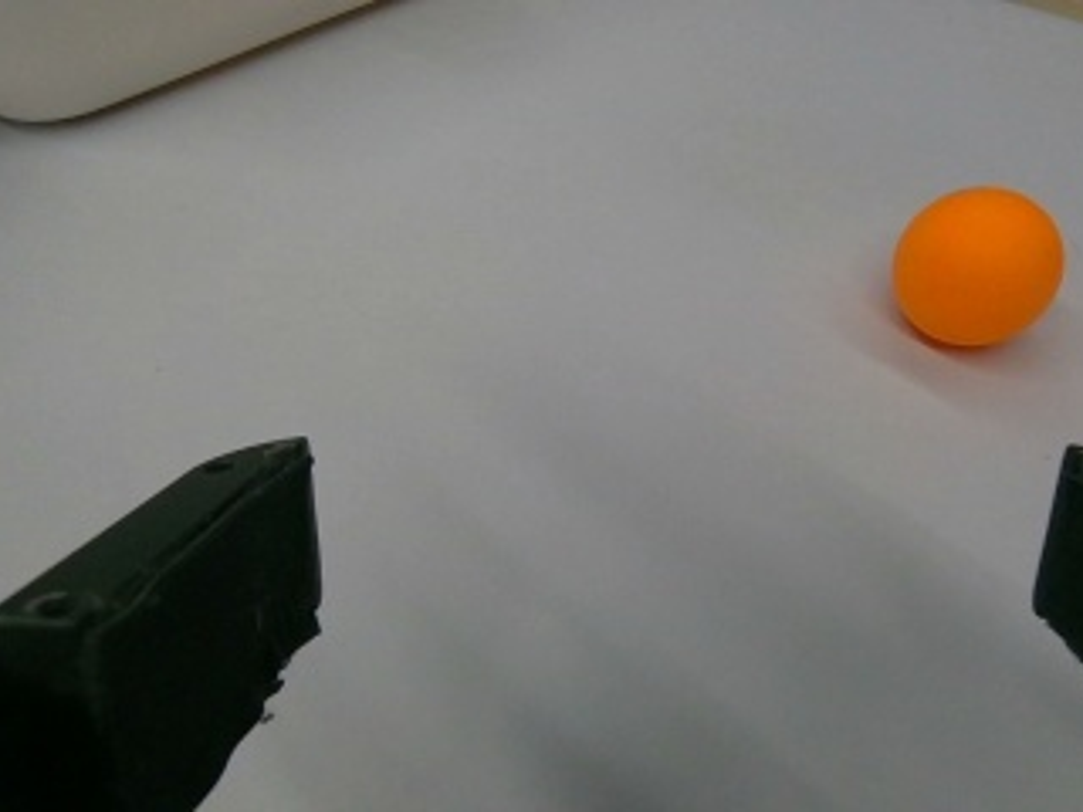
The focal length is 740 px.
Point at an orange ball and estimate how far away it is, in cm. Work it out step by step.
Pixel: (979, 262)
Edge pixels: (978, 191), (978, 346)
Size in the image = 346 - 191 = 155 px
True size ≈ 3.9 cm
Distance from the camera = focal length × true size / size in the image = 740 × 3.9 / 155 = 18.6 cm
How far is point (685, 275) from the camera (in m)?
0.22
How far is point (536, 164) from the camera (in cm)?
25.3
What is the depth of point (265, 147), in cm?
26.3
